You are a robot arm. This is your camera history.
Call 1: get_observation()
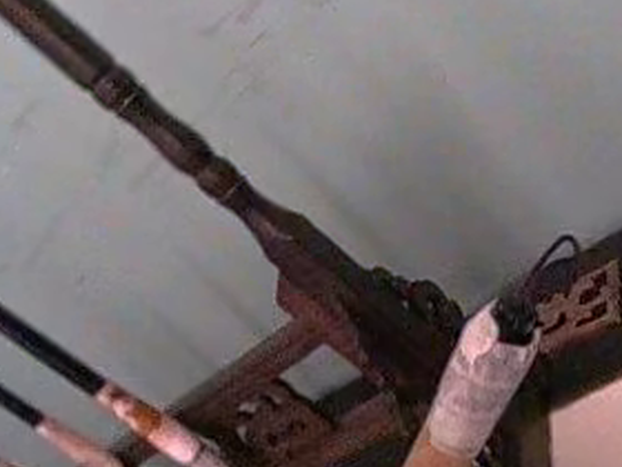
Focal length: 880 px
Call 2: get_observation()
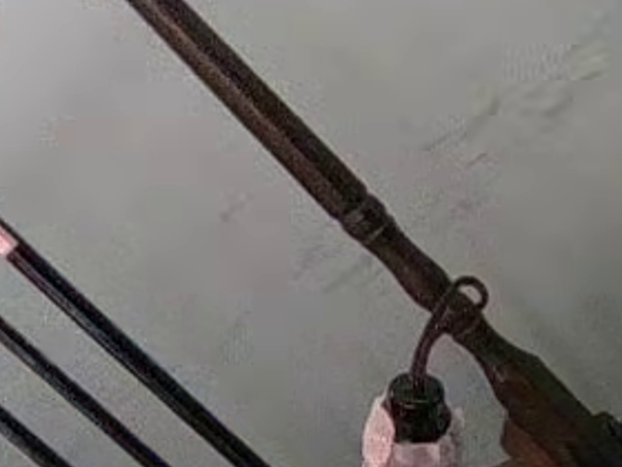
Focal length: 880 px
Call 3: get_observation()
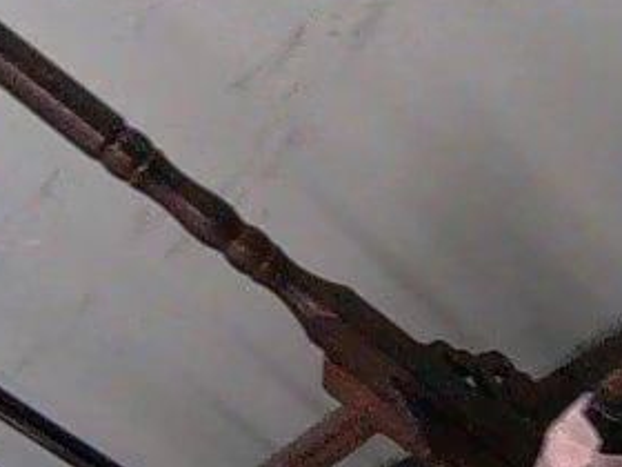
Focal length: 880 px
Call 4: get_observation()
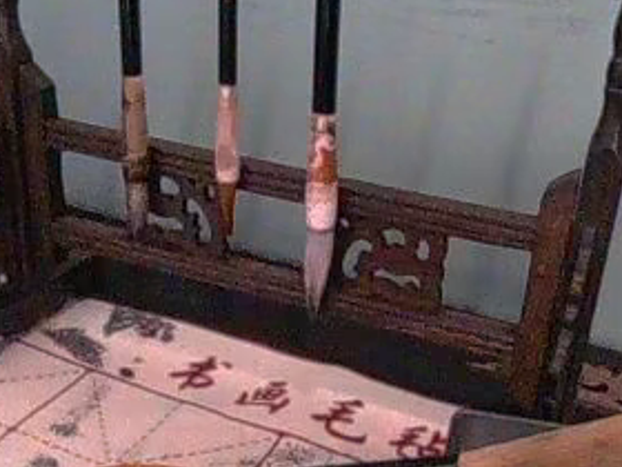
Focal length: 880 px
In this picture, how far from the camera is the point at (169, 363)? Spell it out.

Forty-one centimetres.

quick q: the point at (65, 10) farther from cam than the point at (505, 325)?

Yep.

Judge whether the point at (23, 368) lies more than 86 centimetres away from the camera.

Nope.

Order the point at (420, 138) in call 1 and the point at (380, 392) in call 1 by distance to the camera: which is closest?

The point at (380, 392) in call 1.

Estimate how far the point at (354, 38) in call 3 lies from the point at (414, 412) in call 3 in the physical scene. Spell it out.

Fourteen centimetres.

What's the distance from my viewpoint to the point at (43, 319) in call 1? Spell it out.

Fifty-two centimetres.

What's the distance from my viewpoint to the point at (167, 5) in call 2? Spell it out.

Twenty-four centimetres.

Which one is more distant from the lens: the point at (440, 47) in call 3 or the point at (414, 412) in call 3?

The point at (440, 47) in call 3.

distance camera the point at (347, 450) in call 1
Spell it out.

Thirty-three centimetres.

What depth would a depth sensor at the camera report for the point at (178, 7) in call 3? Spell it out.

Thirty-three centimetres.

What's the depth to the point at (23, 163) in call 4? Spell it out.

Thirty-nine centimetres.

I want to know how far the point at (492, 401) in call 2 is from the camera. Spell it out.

Forty-three centimetres.

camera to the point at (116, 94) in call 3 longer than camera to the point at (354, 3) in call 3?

Yep.

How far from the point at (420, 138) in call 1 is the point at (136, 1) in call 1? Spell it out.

Thirteen centimetres.

